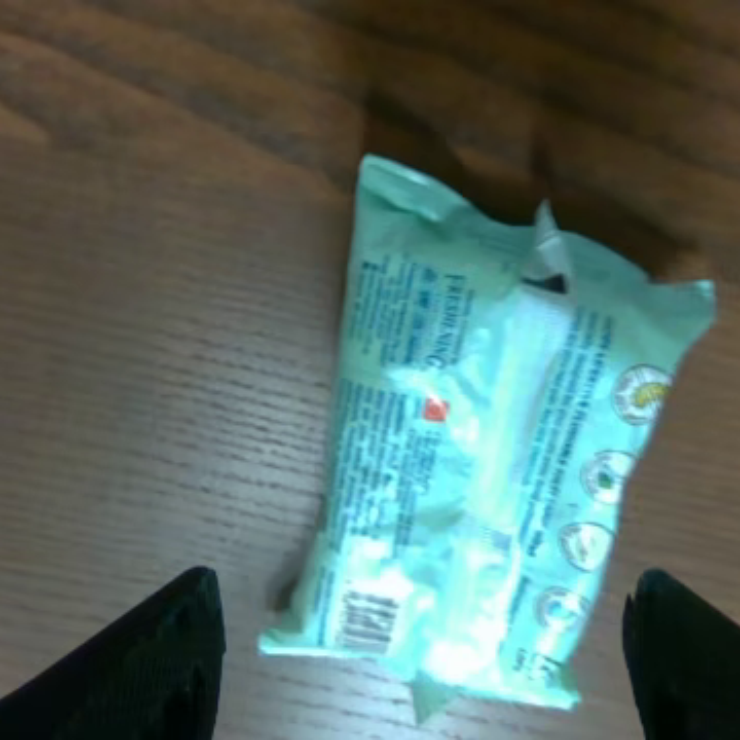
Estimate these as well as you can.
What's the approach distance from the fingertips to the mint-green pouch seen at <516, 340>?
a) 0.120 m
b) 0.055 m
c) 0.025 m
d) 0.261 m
b
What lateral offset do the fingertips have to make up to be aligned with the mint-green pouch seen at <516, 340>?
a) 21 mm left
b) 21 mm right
b
